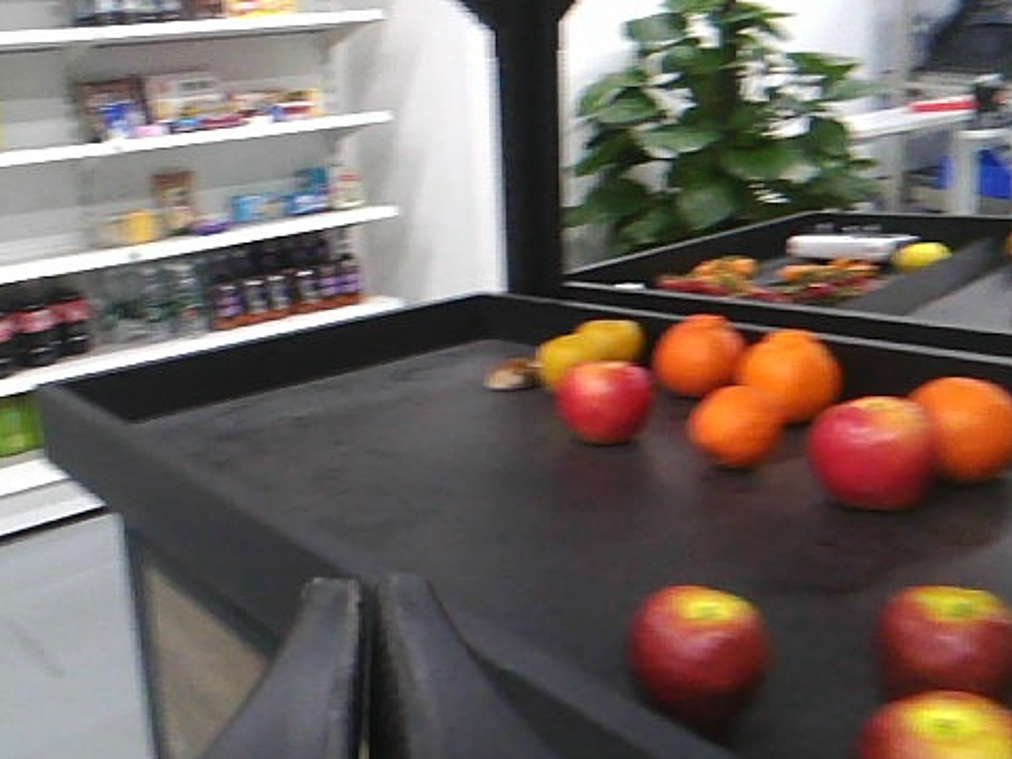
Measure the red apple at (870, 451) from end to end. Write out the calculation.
Actual size ≈ 9.0 cm
Endpoints: (870, 397), (870, 509)
Size in the image = 509 − 397 = 112 px
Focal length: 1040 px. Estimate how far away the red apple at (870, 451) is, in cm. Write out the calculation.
Distance = focal length × actual size ÷ size in the image = 1040 × 9.0 ÷ 112 = 83.6 cm
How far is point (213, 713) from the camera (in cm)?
115.8
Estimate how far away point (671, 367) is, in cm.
119.3
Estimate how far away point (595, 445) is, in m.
1.076
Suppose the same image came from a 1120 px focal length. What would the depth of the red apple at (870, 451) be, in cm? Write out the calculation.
Distance = focal length × actual size ÷ size in the image = 1120 × 9.0 ÷ 112 = 90.0 cm
